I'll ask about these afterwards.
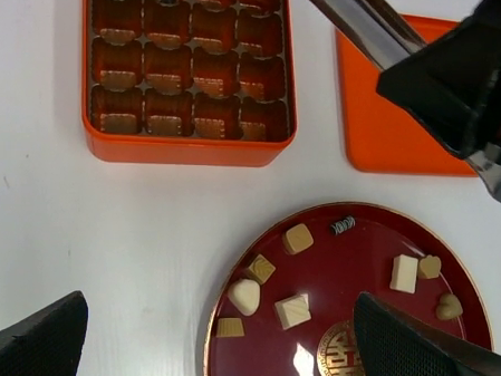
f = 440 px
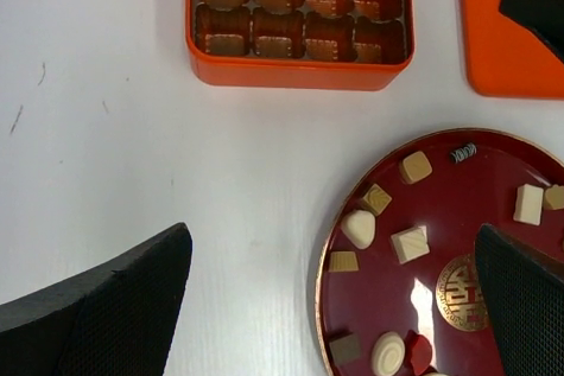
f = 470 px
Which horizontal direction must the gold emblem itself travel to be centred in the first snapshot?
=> left
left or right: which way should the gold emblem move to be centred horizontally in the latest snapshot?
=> left
